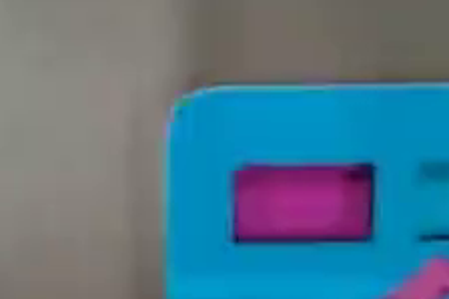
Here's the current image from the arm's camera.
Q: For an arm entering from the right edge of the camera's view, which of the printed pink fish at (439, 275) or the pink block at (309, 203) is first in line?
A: The printed pink fish
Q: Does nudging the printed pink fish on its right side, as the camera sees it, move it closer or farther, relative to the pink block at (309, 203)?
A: Closer
